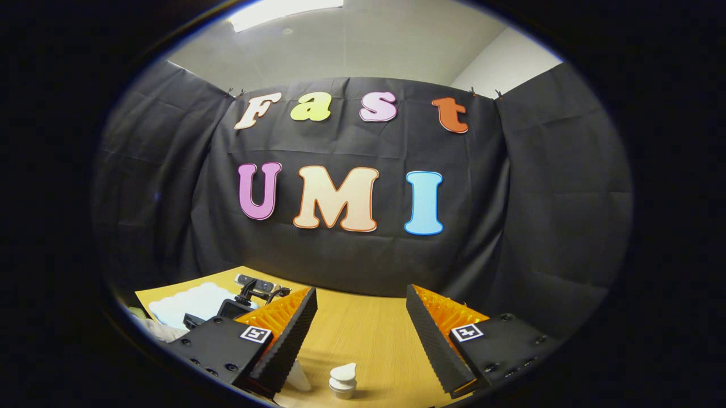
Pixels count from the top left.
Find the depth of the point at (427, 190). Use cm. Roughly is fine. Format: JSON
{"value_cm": 75}
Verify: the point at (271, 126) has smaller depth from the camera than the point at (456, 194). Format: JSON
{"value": false}
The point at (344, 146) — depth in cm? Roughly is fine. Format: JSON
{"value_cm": 81}
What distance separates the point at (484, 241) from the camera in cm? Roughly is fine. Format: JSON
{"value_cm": 70}
